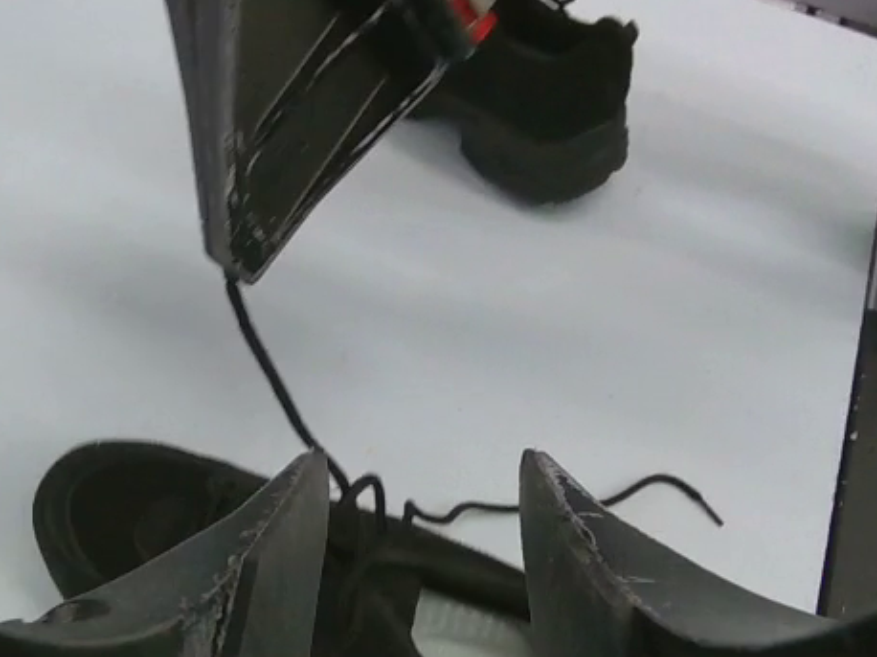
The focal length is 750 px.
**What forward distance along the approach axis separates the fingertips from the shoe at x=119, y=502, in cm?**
8.0 cm

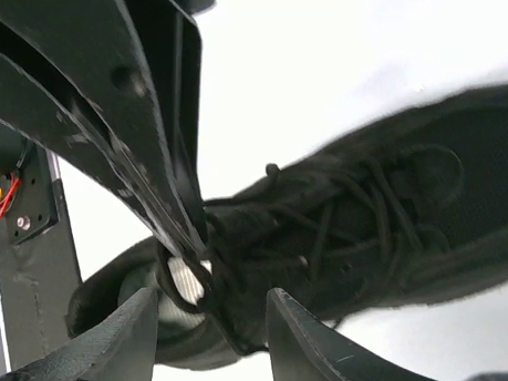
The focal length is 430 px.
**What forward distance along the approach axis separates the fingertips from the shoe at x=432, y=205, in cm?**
4.6 cm

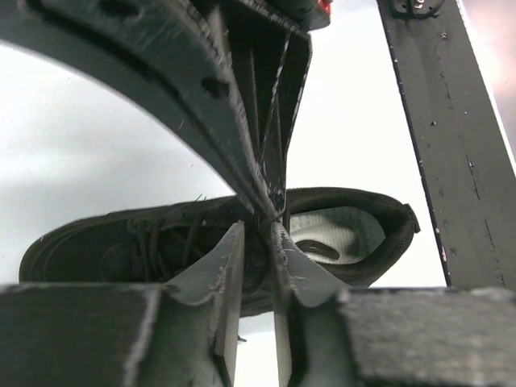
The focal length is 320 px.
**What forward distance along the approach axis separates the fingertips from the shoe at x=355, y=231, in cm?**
5.9 cm

